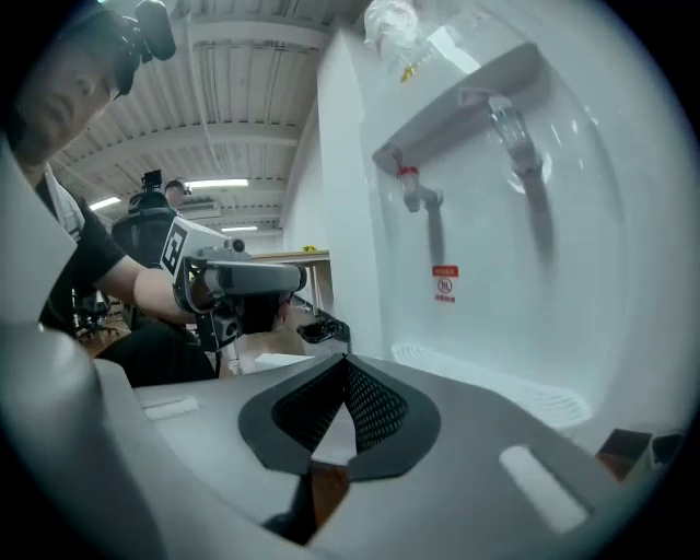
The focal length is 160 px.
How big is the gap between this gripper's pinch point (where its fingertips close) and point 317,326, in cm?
79.8

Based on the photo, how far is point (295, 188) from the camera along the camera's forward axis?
9.632 ft

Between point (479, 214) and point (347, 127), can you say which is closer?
point (479, 214)

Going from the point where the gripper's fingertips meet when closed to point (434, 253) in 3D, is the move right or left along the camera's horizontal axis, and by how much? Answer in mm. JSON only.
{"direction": "right", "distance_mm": 116}

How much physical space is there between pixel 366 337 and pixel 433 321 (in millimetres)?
518

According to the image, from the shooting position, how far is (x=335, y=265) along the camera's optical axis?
913mm

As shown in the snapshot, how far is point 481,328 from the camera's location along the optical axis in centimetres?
14.2

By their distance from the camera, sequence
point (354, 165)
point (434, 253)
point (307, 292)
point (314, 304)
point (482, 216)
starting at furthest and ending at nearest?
point (307, 292) → point (314, 304) → point (354, 165) → point (434, 253) → point (482, 216)

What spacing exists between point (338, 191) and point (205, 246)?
0.74 metres

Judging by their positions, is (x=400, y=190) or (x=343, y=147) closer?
(x=400, y=190)

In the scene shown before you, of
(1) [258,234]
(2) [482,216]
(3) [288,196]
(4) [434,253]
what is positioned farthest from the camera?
(1) [258,234]

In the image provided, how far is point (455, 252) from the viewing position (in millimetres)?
166

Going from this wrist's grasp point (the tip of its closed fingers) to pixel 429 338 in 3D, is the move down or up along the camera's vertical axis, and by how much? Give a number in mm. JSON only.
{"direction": "down", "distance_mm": 37}

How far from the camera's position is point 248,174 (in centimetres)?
314.0

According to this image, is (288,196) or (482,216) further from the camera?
(288,196)

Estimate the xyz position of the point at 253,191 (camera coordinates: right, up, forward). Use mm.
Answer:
(-2440, 2114, 3645)

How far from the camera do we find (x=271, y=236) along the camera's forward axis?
17.742 ft

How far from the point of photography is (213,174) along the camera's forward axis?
2.73m

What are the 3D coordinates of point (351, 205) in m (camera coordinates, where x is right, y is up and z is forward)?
(0.017, 0.296, 0.675)

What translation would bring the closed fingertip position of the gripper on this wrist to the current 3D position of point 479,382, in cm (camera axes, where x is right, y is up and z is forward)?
(13.6, -5.3, 1.1)

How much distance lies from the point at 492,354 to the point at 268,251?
603.8 centimetres

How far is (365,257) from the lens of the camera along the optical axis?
2.033ft

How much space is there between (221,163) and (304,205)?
227.4cm

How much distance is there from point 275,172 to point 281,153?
0.69 metres

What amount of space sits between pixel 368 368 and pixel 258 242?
6.05 metres

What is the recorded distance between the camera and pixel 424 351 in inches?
7.74

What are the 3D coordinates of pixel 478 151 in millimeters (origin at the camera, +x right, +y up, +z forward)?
(135, 126, 118)
